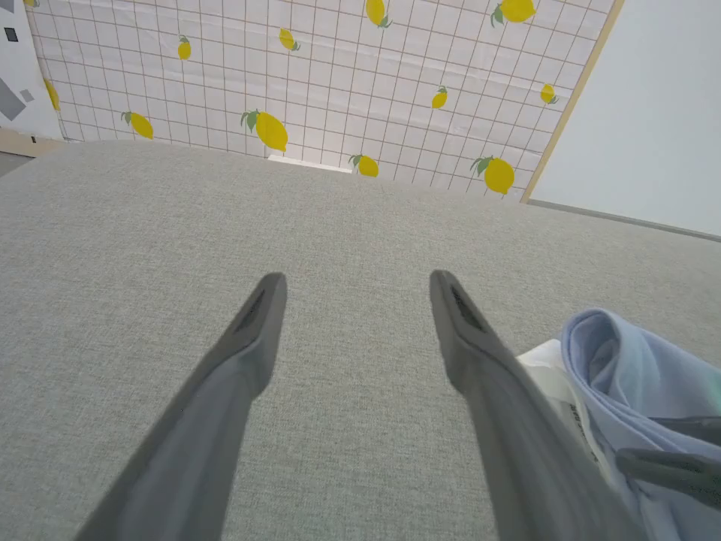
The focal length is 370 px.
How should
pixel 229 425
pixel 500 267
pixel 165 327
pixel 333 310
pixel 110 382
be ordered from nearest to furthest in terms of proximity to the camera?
pixel 229 425 < pixel 110 382 < pixel 165 327 < pixel 333 310 < pixel 500 267

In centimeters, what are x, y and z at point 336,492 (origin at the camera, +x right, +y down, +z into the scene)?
(-1.2, 10.5, 17.4)

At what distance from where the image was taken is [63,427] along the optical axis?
17.0 cm

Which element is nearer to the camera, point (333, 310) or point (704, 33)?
point (333, 310)

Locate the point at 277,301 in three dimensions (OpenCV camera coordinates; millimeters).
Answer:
(-22, 8, 97)

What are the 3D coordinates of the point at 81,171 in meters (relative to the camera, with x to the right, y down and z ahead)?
(-0.282, -0.100, 0.348)

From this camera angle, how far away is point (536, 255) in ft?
1.157

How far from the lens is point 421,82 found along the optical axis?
2.648 ft

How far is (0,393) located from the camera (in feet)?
0.575

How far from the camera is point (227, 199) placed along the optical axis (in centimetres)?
33.8

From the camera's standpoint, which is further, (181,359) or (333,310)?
(333,310)

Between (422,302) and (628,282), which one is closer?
(422,302)

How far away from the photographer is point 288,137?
35.47 inches

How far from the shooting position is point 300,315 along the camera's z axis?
0.798 ft

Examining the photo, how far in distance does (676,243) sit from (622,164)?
77.9cm

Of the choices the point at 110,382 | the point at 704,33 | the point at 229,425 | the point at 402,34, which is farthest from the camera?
the point at 704,33

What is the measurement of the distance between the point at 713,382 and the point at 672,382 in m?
0.020

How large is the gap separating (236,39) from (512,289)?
0.801 meters

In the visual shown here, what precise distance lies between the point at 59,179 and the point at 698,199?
156.9 cm

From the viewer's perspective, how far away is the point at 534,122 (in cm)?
85.3

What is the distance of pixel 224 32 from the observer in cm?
75.6

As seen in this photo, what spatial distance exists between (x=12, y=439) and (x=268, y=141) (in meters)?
0.857

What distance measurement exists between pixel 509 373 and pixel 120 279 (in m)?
0.257
